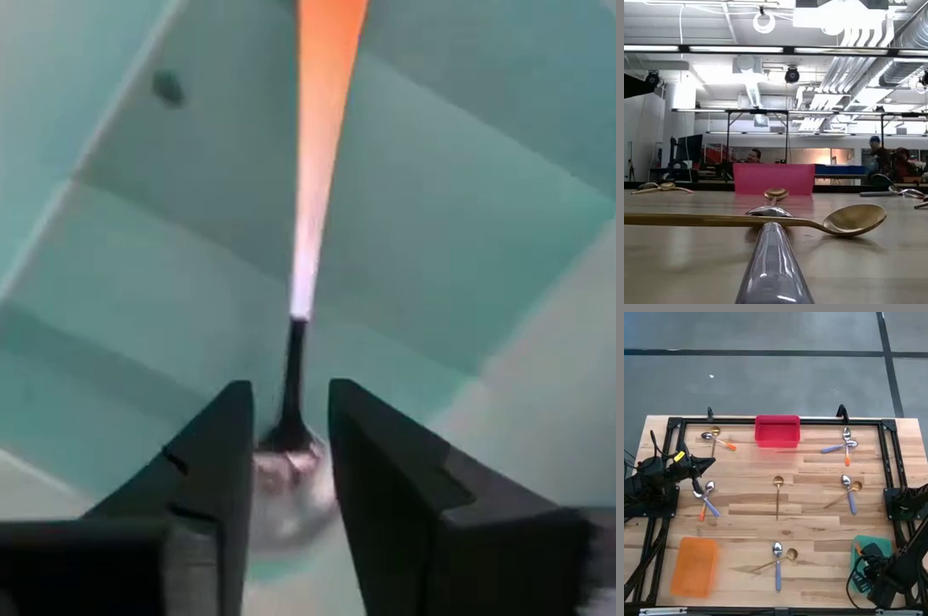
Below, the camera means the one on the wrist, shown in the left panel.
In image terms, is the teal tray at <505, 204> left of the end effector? No
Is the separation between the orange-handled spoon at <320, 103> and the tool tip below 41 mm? No
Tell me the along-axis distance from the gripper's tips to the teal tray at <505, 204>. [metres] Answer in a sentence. Moving straight along its axis, the tool tip reaches the level of the teal tray at <505, 204> after 0.033 m.
